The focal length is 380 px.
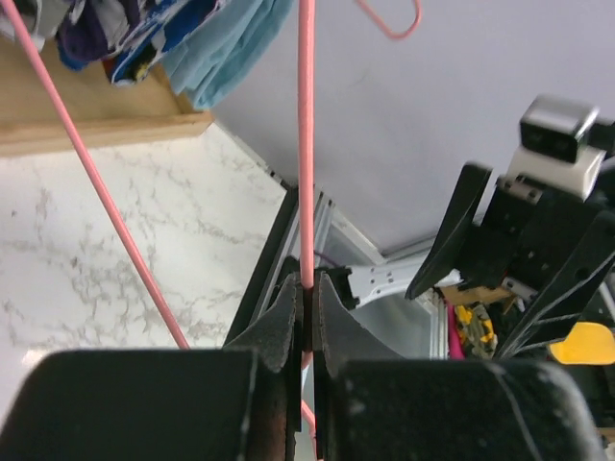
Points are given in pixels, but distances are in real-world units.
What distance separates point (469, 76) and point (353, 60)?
0.190 metres

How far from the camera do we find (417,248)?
0.907 m

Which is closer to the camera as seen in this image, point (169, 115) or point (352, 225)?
point (169, 115)

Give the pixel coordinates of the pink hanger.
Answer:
[307,144]

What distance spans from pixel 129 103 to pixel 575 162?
1.918 feet

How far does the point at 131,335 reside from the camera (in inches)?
18.49

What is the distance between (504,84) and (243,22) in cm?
43.0

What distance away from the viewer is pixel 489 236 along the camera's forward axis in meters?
0.316

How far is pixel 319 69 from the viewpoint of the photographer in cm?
64.9

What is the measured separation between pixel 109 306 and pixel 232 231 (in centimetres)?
23.3

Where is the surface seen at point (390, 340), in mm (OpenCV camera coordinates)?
(176, 247, 855)

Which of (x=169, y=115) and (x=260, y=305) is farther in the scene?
(x=260, y=305)

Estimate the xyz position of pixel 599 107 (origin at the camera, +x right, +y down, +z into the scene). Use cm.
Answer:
(45.6, -19.9, 59.4)

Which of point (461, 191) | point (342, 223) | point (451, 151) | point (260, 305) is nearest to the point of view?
point (461, 191)

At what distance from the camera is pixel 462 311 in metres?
1.226

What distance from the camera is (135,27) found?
0.321 meters

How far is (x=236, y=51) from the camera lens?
18.54 inches

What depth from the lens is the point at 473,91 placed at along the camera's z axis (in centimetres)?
62.1
